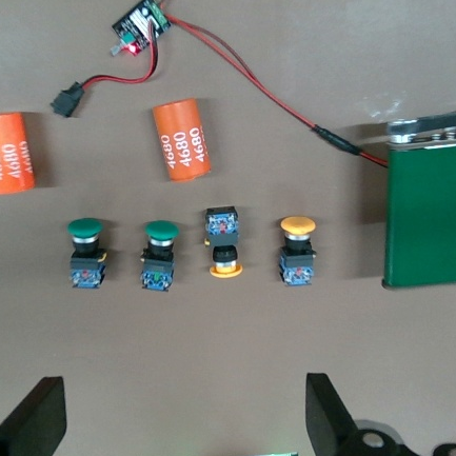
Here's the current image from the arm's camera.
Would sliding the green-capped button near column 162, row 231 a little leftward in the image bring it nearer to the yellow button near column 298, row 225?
no

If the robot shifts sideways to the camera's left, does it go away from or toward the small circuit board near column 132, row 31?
toward

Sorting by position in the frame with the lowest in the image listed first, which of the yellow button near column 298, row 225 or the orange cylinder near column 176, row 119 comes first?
the yellow button

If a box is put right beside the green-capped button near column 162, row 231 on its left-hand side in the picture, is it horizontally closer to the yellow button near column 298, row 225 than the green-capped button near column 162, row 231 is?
no

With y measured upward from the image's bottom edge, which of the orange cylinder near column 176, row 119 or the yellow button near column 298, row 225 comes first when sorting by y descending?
the orange cylinder

